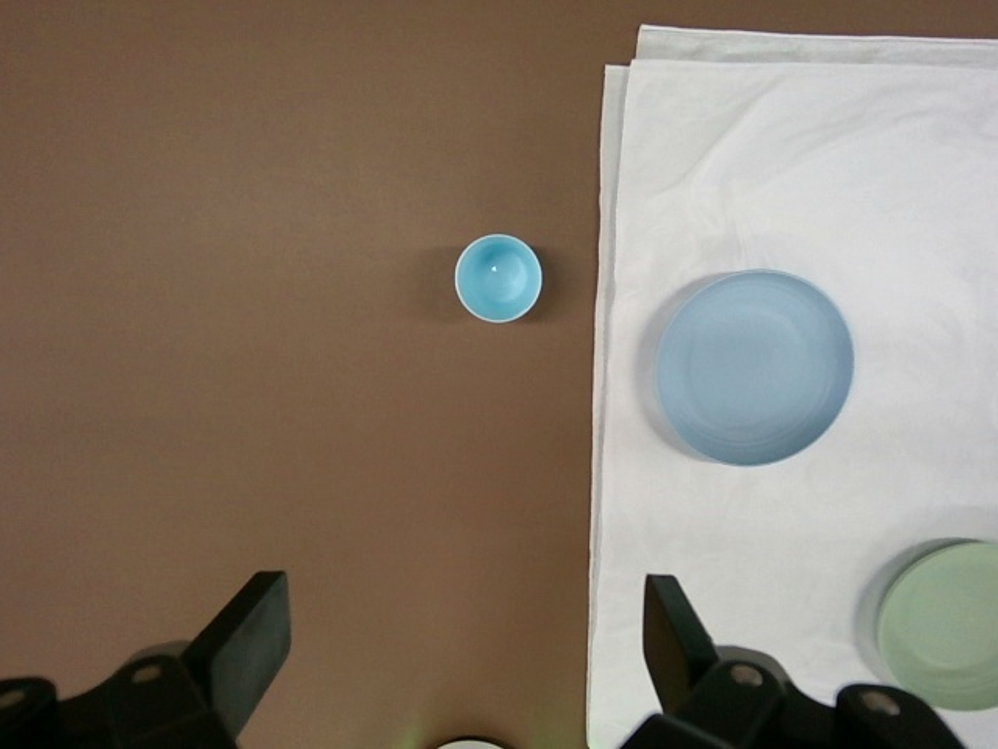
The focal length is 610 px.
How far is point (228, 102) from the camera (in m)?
0.590
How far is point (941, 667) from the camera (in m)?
0.663
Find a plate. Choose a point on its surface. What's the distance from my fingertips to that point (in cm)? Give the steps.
Where the fingertips would meet: at (465, 609), depth ~ 16.4 cm
Plate: at (753, 365), depth ~ 61.4 cm
Ahead = object depth - fingertip depth = 61.4 - 16.4 = 45.0 cm
Right of the fingertips ~ 26.5 cm
Down from the fingertips ~ -7.8 cm
Total distance = sqrt(ahead**2 + right**2 + down**2) = sqrt(45.0**2 + 26.5**2 + (-7.8)**2) = 52.8 cm
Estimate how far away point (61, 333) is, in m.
0.633
